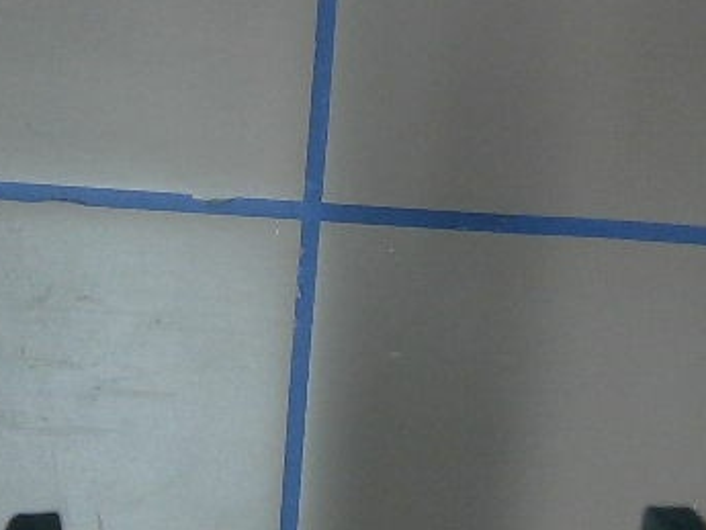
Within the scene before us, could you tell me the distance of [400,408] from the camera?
51.7 cm

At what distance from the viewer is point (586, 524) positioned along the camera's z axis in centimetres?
53.0

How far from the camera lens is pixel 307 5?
0.492 meters

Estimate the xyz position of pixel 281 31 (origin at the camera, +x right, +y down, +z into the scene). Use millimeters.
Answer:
(-37, -119, 493)

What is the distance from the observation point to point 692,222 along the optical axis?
20.29 inches

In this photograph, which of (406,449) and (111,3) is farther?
(406,449)

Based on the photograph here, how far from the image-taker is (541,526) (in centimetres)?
52.9

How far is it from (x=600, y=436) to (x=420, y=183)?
0.169 m

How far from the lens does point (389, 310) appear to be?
511mm

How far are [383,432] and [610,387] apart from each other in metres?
0.124

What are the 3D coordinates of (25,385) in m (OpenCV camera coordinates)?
(-0.177, 0.065, 0.505)

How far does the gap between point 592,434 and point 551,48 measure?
0.206 meters

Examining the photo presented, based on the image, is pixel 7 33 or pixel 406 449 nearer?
pixel 7 33

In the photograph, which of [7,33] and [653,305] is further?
[653,305]

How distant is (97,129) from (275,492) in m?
0.216

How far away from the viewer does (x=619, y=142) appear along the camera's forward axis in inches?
20.02

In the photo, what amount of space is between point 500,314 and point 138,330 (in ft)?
0.634

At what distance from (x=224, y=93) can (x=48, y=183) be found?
0.341ft

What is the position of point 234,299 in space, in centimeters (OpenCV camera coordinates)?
(-6.3, 1.9, 50.6)

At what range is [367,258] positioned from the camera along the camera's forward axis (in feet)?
1.666

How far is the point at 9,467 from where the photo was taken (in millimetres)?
510
